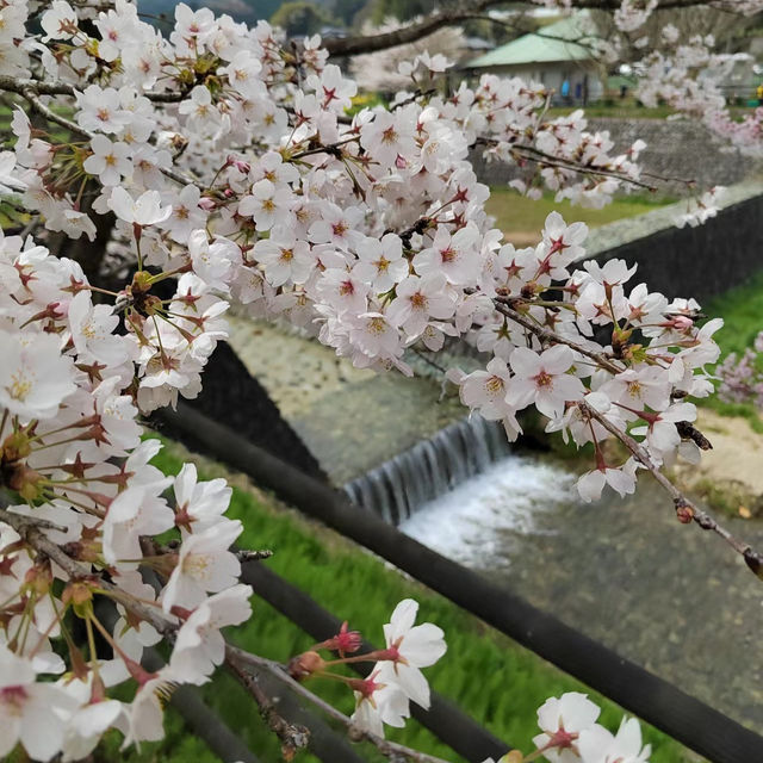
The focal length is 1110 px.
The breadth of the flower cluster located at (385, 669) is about 7.9 centimetres.
